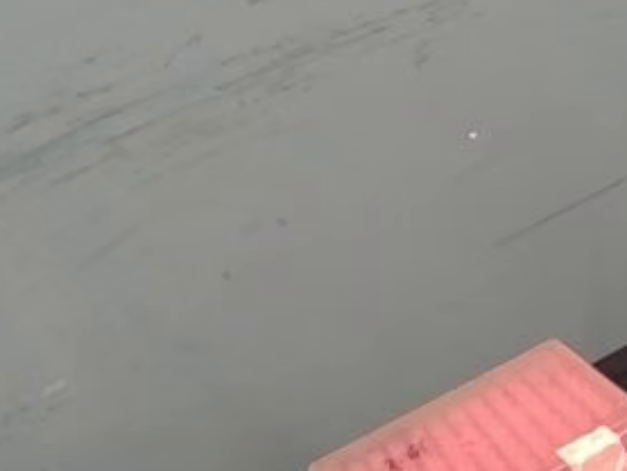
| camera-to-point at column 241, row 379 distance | 26.8 inches |
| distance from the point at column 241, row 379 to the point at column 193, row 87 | 8.5 inches |
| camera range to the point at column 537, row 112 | 26.1 inches |
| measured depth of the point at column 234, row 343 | 26.5 inches |
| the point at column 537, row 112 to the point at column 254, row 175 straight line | 8.4 inches |
